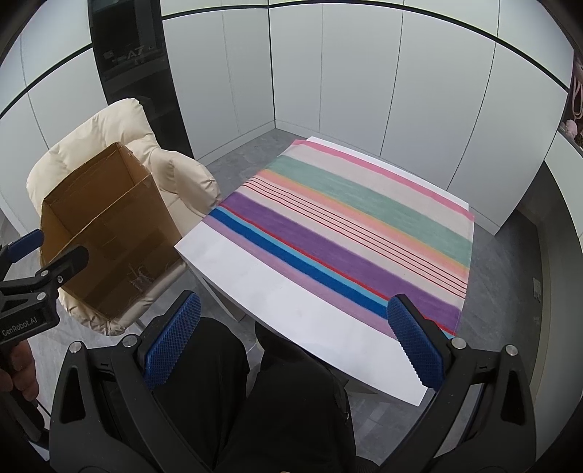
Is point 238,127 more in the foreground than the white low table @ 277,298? no
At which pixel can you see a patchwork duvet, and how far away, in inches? I can't answer that: there isn't a patchwork duvet in the photo.
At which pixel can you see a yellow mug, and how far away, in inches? There isn't a yellow mug in this view.
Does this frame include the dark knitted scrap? no
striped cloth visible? yes
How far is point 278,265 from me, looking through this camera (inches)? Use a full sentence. Seen from the camera, point 278,265 lies at a depth of 15.6 in.
